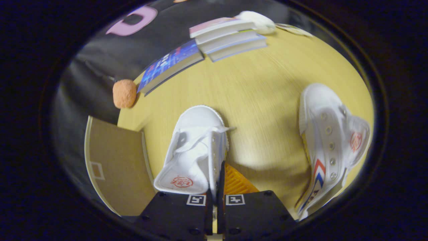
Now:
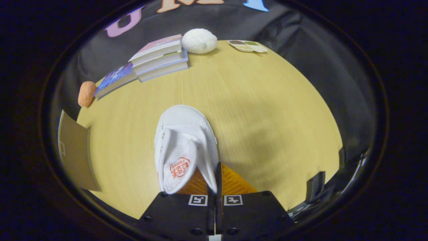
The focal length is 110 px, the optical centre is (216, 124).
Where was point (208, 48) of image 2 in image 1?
[271, 29]
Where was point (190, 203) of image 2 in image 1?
on the gripper
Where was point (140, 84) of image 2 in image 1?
[213, 64]
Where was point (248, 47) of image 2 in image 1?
[296, 30]
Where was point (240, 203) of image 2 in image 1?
on the gripper
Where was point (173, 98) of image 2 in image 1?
[279, 75]
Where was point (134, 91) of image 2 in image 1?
[208, 72]
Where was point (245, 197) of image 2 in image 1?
on the gripper
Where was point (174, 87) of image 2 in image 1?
[270, 64]
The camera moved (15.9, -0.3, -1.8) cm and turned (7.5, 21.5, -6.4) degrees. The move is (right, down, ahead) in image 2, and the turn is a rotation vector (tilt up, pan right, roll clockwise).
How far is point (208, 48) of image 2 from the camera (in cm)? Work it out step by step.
Same point in image 1: (271, 29)
Lens distortion: too large to triangulate
Estimated depth ≈ 28.9 cm
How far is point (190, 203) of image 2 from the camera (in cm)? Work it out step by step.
Same point in image 1: it moves with the camera, so can't triangulate
Estimated depth ≈ 5.8 cm
